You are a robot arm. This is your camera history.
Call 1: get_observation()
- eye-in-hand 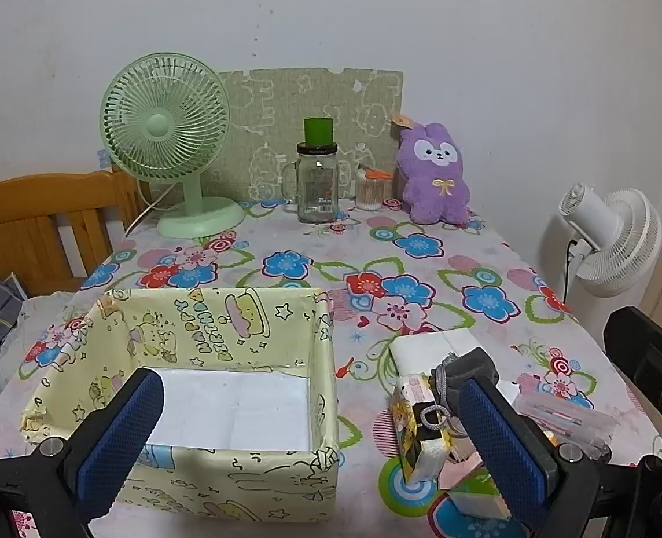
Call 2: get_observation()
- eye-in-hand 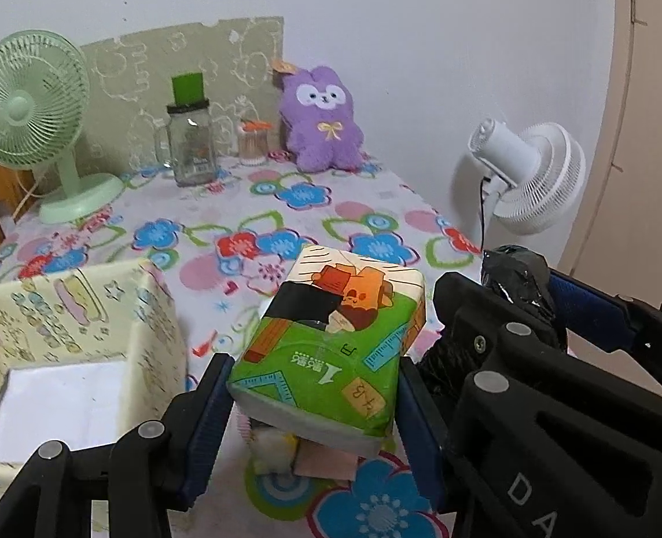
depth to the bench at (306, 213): 48.1cm.
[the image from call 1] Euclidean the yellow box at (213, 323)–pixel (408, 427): 18.0cm.
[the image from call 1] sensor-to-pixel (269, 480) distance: 16.0cm.
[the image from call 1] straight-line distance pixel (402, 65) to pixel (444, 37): 12.0cm.
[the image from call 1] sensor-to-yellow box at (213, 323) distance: 29.1cm.
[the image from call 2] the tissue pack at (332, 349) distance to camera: 11.6cm.
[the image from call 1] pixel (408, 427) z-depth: 23.7cm.
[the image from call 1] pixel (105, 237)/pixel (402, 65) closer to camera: Pixel (402, 65).
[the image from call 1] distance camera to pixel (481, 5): 57.5cm.
